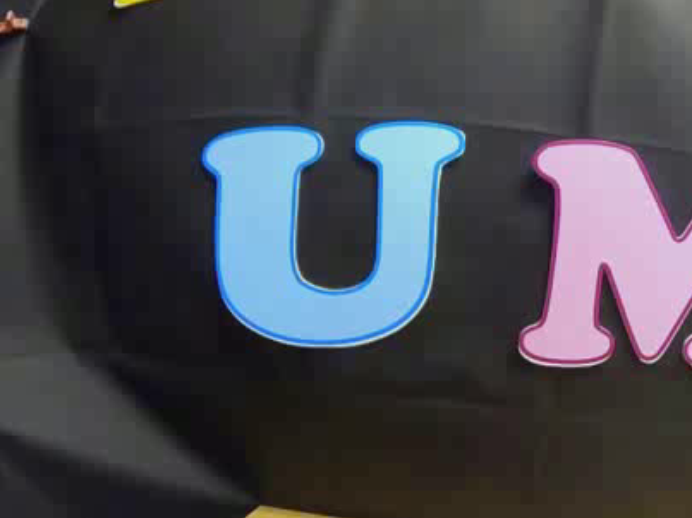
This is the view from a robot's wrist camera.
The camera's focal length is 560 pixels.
Where along the depth axis is pixel (619, 259), counting from the camera? Report lengths in millimeters. Number only.
599
What's the camera's distance to pixel (200, 144)? Report lengths in millimeters. Number only.
777
Need depth of pixel (74, 386) from the camera. Report lengths in millimeters. Number only.
827
which is deeper pixel (284, 134) or pixel (570, 105)
pixel (284, 134)
Report the point-to-point distance between pixel (222, 335) and pixel (284, 134). Report lengths in millimeters. Number only.
319
please estimate depth for pixel (222, 335)
Report lengths in millimeters. Number only.
776
